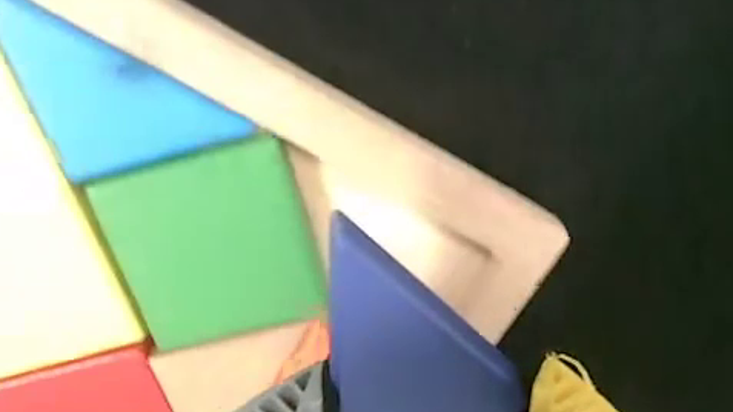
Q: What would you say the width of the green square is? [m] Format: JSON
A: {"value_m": 0.036}
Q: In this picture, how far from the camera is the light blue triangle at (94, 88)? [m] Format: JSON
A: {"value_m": 0.116}
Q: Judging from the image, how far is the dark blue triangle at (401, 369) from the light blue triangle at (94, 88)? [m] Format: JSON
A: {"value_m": 0.071}
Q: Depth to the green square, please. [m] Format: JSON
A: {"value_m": 0.128}
